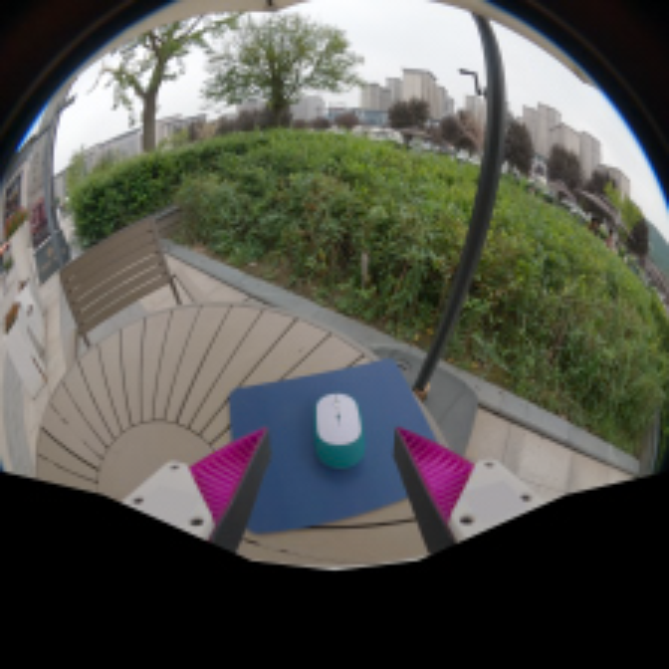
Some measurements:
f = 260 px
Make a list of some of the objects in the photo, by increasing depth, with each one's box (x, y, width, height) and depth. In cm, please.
blue mouse pad: [230, 361, 203, 171], 25.4 cm
white and teal computer mouse: [317, 394, 47, 75], 26.8 cm

